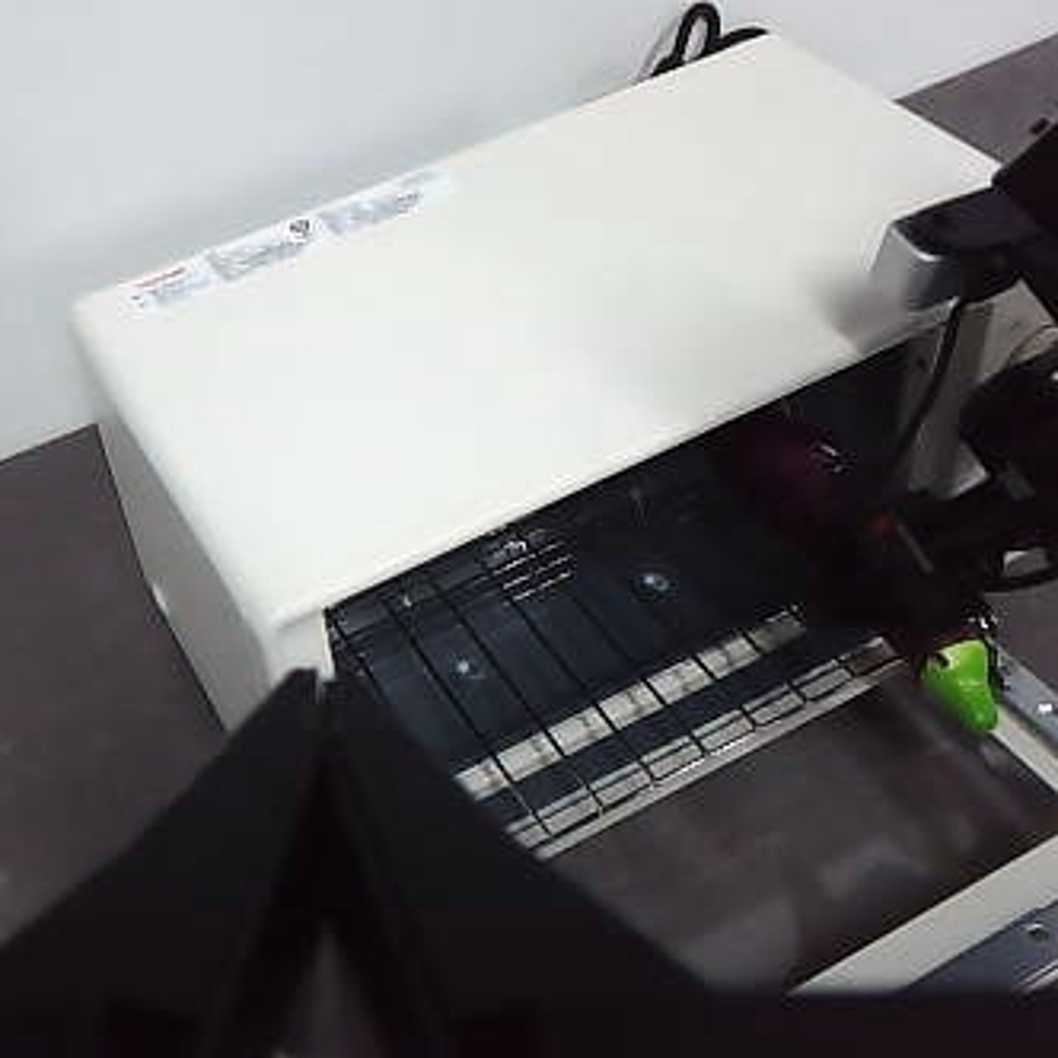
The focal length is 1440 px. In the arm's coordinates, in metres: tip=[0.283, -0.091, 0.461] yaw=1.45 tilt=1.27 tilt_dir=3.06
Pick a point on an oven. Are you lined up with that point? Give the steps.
Oven: pixel (524, 329)
Spot straight below the gripper: below the image
Error right in the image ≈ 0.046 m
Error up in the image ≈ 0.378 m
Image right, in the arm's axes = (cos(yaw), sin(yaw)) = (cos(1.45), sin(1.45)) = (0.121, 0.993)
Image up, in the arm's axes = (-sin(yaw), cos(yaw)) = (-0.993, 0.121)
Move = error right * image right + error up * image up = 0.046 * (0.121, 0.993) + 0.378 * (-0.993, 0.121) = (-0.370, 0.091) m
Goal = tip + move = (0.283, -0.091) + (-0.370, 0.091) = (-0.087, 0.000) m
Length of the move = sqrt((-0.370)^2 + 0.091^2) = 0.381 m
Lined up (within 0.02 m)? 0.381 >= 0.02, so no
